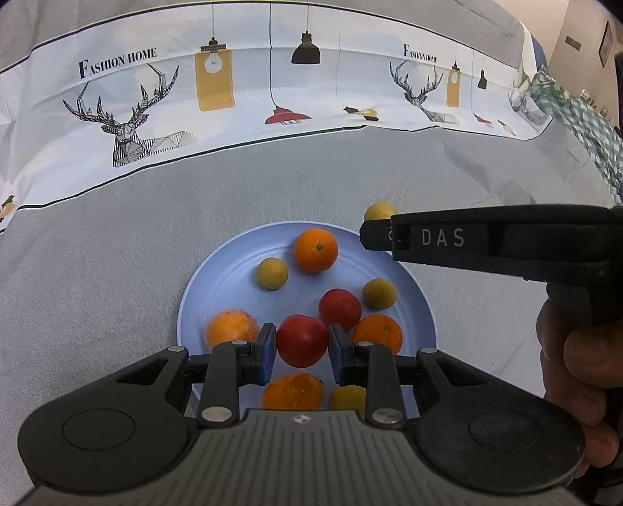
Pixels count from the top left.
distance camera the spot at (141, 150)
Measure in cm.
34.4 centimetres
Please compare the spot at (439, 98) and the spot at (293, 267) and say which is nearer to the camera.
the spot at (293, 267)
Please tell me the depth of the spot at (507, 130) as seen from the camera. Measure in cm.
68.1 centimetres
